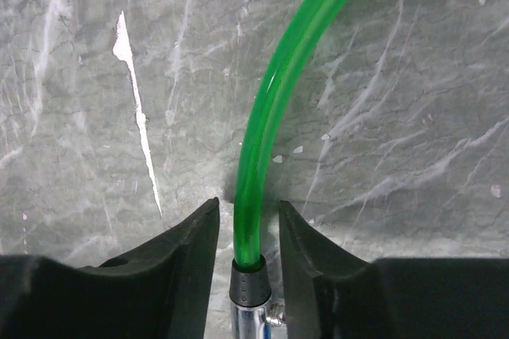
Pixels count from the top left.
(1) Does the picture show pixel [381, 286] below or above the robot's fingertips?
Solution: below
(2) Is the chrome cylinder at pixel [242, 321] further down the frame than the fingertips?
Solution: yes
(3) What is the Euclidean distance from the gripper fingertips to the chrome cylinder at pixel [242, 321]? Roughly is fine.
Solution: about 6 cm
